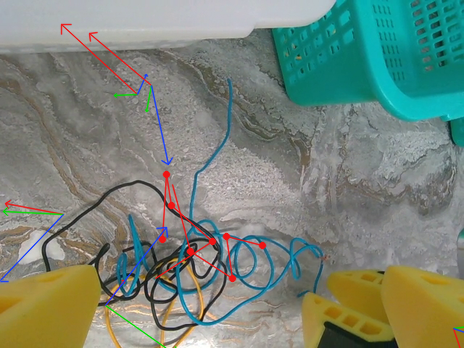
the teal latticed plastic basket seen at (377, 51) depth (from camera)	13.7cm.
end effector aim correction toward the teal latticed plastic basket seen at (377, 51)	6.7cm to the right and 6.7cm up.
